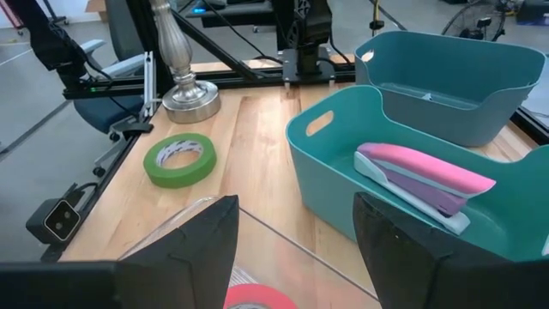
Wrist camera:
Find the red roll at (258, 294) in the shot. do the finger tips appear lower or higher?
Higher.

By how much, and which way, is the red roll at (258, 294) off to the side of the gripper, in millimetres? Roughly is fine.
24 mm left.

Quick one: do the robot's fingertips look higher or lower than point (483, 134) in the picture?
Lower.

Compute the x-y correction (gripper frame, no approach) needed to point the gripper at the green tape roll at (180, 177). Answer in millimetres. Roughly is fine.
155 mm left; 129 mm down.

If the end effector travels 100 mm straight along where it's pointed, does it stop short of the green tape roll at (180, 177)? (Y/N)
Y.

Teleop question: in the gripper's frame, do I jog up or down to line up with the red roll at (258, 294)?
Down.

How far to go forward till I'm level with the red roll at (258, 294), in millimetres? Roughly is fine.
Around 118 mm.

